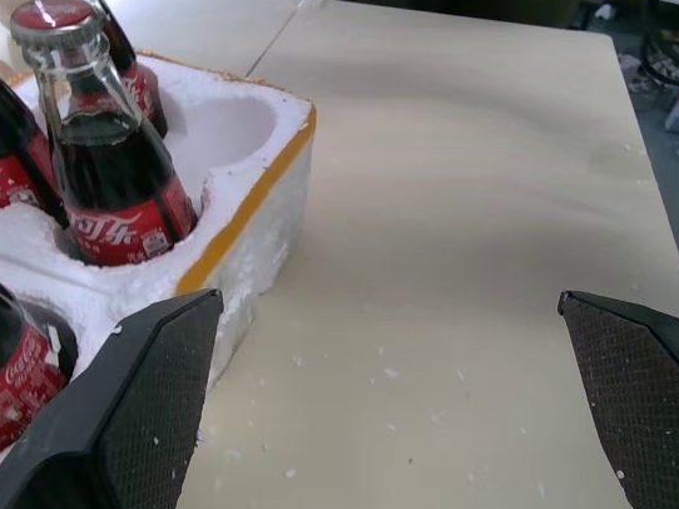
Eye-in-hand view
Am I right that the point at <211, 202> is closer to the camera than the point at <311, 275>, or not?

yes

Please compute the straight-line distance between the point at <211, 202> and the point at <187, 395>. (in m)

The real-world distance between the point at <211, 202> and the point at <187, 395> is approximately 0.152 m.

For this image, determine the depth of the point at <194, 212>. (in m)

In camera coordinates, the point at <194, 212> has a depth of 0.242 m.

